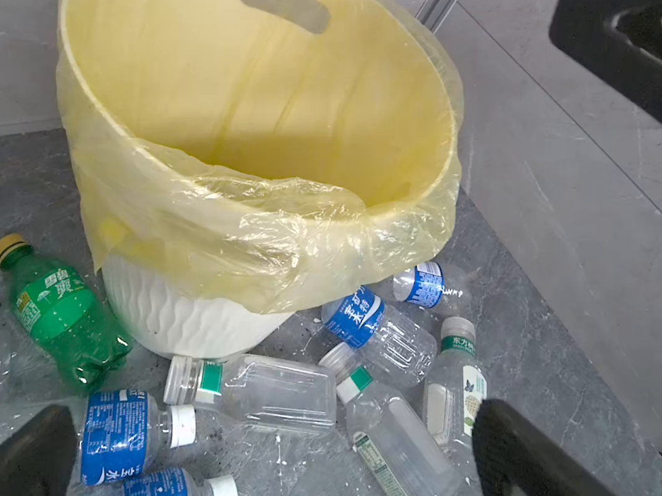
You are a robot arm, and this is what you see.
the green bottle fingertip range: 33 centimetres
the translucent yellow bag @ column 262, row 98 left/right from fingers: left by 1 centimetre
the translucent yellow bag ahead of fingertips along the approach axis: 39 centimetres
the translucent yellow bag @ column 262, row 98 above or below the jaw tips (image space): above
